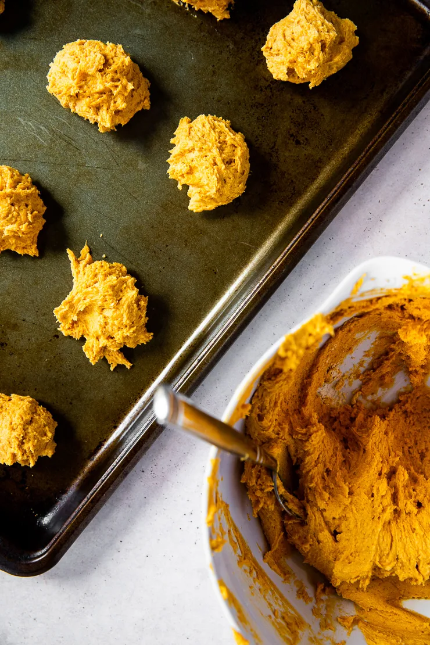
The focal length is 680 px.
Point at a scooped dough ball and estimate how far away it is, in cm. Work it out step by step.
Position in the image: (102, 309)
Endpoints: (82, 250), (127, 367)
Apparent size = √((127 - 82)² + (367 - 250)²) = 125 px
Physical size ≈ 6.0 cm
Distance from the camera = focal length · physical size / apparent size = 680 · 6.0 / 125 = 32.6 cm
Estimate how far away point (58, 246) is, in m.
0.336
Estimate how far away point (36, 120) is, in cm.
33.2
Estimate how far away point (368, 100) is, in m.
0.327
